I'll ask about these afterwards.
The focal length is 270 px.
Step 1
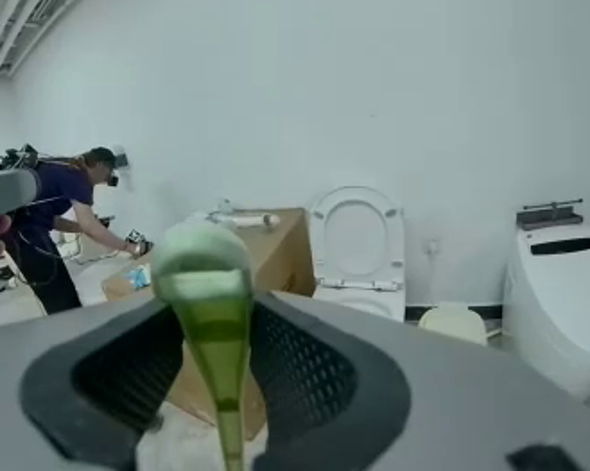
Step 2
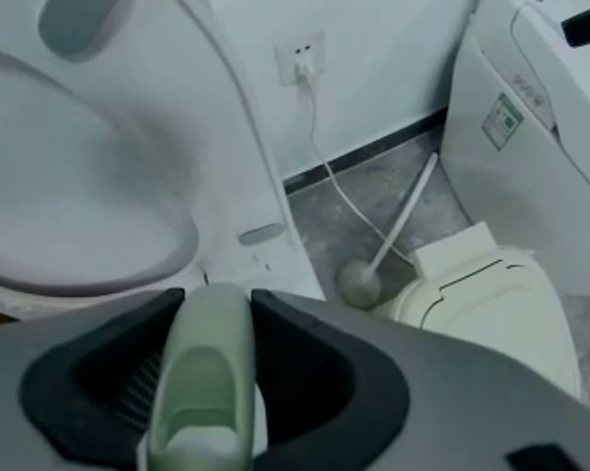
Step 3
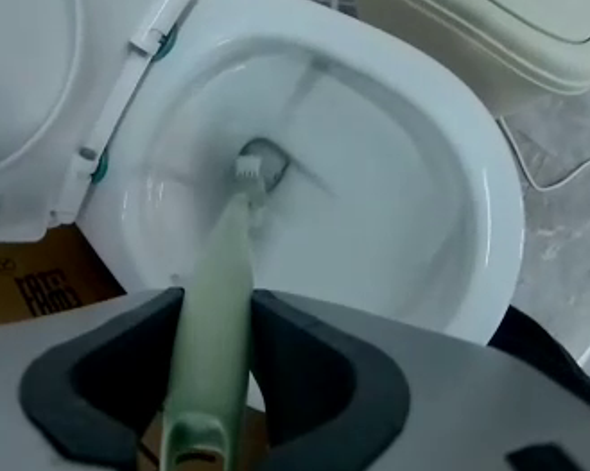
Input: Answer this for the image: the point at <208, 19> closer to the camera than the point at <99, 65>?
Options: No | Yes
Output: No
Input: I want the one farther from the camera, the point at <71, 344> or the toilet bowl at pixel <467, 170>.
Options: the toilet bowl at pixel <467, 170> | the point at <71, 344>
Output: the toilet bowl at pixel <467, 170>
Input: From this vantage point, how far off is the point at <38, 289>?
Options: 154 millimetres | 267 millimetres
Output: 267 millimetres
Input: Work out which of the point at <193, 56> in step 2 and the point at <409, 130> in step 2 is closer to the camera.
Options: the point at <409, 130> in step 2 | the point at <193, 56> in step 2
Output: the point at <193, 56> in step 2
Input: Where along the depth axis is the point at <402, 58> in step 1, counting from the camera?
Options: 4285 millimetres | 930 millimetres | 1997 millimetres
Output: 930 millimetres
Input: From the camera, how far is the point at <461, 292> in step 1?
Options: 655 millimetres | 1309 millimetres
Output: 1309 millimetres
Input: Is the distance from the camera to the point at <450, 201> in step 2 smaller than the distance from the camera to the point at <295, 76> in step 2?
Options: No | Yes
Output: No
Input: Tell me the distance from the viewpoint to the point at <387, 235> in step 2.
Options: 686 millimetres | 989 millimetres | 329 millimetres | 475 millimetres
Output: 686 millimetres
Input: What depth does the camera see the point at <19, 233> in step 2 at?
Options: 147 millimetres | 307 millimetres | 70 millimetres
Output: 147 millimetres
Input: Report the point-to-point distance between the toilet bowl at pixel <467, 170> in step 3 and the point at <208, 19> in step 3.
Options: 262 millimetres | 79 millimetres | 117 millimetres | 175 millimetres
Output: 262 millimetres
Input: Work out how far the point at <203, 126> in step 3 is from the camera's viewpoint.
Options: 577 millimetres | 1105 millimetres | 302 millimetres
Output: 302 millimetres
